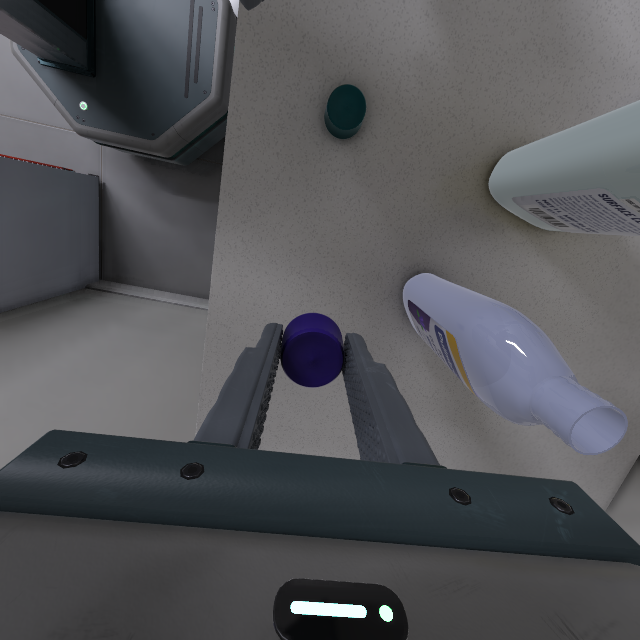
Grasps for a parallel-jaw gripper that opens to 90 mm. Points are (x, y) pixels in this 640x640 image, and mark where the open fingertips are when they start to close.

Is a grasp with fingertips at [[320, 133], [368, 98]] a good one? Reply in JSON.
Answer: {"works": true}

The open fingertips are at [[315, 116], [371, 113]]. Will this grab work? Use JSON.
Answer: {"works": true}

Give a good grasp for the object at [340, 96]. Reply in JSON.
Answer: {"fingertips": [[315, 105], [371, 127]]}

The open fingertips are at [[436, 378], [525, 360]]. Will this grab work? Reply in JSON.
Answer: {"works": true}

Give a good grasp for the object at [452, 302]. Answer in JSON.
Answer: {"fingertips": [[443, 372], [482, 282]]}

